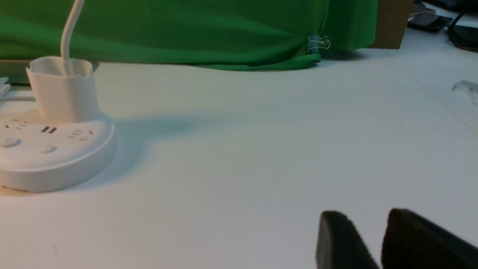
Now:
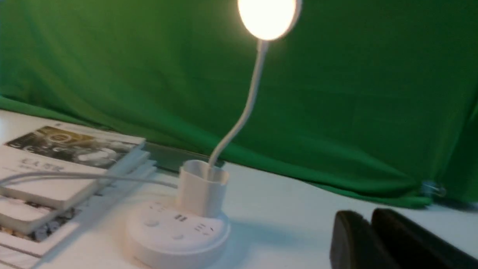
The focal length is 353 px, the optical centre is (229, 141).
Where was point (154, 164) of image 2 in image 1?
[6, 81]
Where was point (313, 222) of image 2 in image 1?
[208, 102]
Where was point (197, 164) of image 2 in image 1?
[49, 61]
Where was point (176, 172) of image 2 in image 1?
hidden
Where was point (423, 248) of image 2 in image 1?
on the gripper
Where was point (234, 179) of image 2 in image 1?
[115, 78]
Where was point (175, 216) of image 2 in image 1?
[41, 129]
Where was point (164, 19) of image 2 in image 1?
out of view
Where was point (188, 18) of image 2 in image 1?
out of view
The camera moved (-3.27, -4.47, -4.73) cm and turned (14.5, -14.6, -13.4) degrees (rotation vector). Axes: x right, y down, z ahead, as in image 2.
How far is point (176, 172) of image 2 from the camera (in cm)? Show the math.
Same point in image 1: hidden, so can't triangulate
Depth by eye ≈ 63.8 cm
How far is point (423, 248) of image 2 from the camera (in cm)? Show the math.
Same point in image 1: it moves with the camera, so can't triangulate
Depth by eye ≈ 9.4 cm
